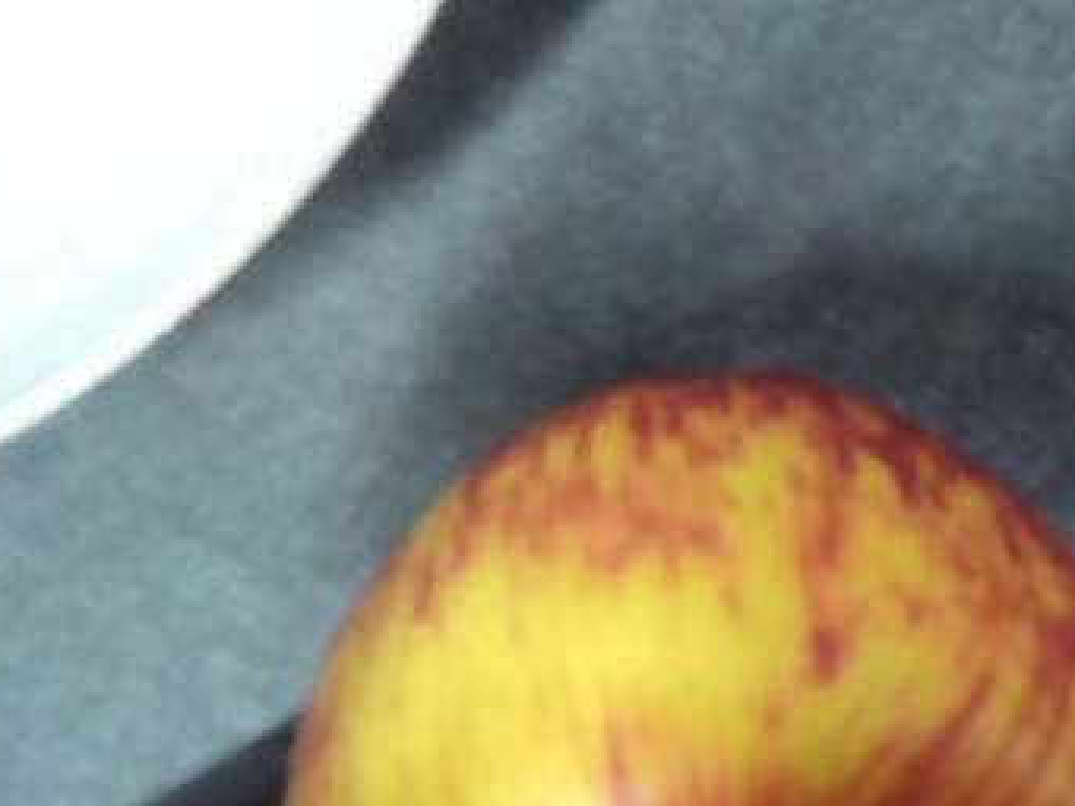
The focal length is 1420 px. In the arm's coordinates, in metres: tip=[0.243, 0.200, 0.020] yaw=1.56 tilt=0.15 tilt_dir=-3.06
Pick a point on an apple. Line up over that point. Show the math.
Apple: at (735, 753)
Where the gripper would land: (741, 726)
Error right in the image ≈ 0.000 m
Error up in the image ≈ 0.020 m
Image right, in the arm's axes = (cos(yaw), sin(yaw)) = (cos(1.56), sin(1.56)) = (0.011, 1.000)
Image up, in the arm's axes = (-sin(yaw), cos(yaw)) = (-1.000, 0.011)
Move = error right × image right + error up × image up = 0.000 × (0.011, 1.000) + 0.020 × (-1.000, 0.011) = (-0.020, 0.000) m
Target = tip + move = (0.243, 0.200) + (-0.020, 0.000) = (0.223, 0.200) m
Length of the move = √((-0.020)² + 0.000²) = 0.02000 m
Lined up already (within 0.02 m)? 0.02000 ≥ 0.02, so no
